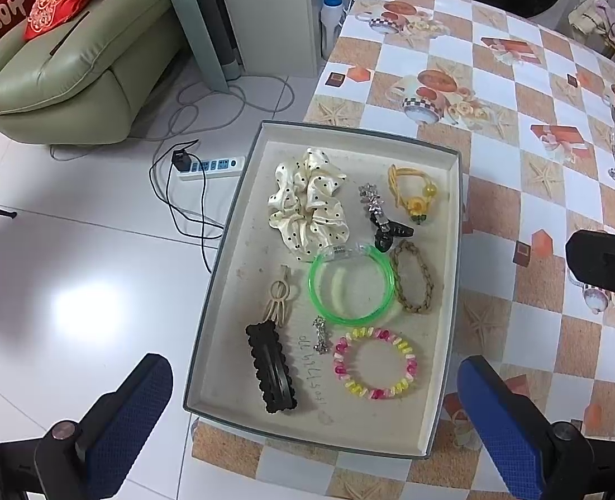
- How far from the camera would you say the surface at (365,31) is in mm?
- 429 mm
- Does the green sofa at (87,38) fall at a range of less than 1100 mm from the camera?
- yes
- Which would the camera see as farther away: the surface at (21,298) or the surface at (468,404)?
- the surface at (21,298)
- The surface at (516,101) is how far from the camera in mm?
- 376 mm
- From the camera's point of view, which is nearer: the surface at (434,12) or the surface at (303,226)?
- the surface at (303,226)
